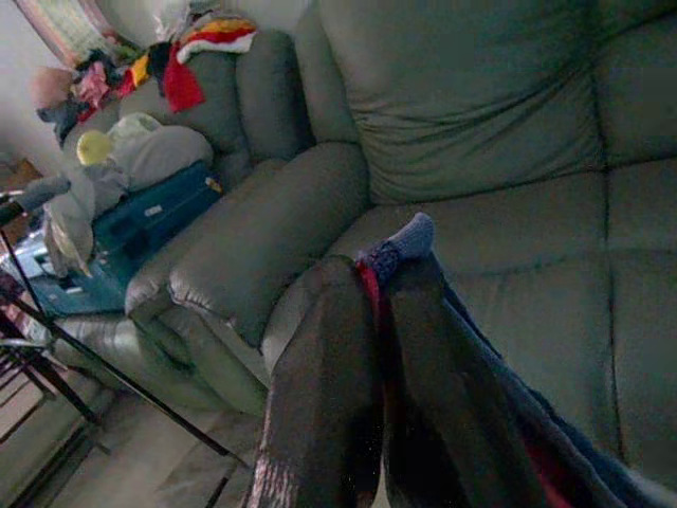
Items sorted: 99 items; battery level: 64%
Can you tell if pixel (x=556, y=105) is closer to the camera than pixel (x=269, y=420)? no
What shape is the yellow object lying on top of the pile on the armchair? Roughly round
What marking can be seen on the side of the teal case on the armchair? There is a small pale label on its side.
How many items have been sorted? 99 items
Where along the depth axis is pixel (x=149, y=333), counting from the camera? 94.6 centimetres
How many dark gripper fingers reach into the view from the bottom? Two dark gripper fingers reach into the view.
What distance separates the spot seen at (x=136, y=213) from the camera? 98.7 centimetres
Need depth of pixel (x=206, y=221) from the camera. 91.7 centimetres
